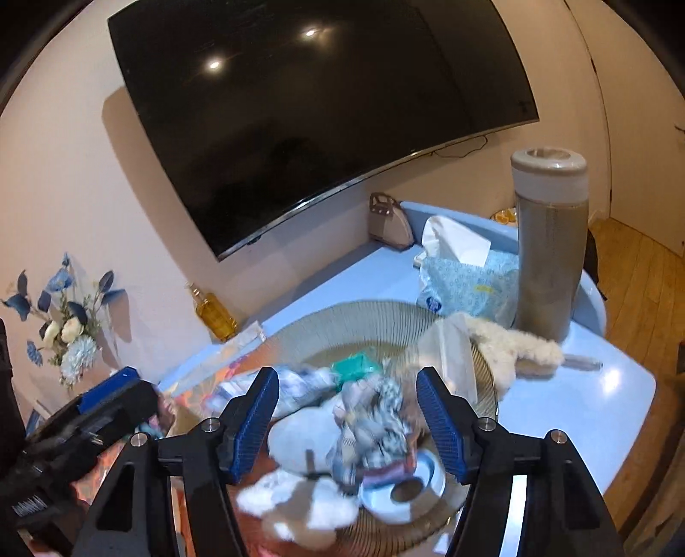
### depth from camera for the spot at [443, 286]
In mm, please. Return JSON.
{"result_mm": 308}

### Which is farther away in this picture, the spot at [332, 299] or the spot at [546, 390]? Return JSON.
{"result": "spot at [332, 299]"}

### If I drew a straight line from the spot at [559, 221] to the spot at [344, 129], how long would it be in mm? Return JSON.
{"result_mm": 339}

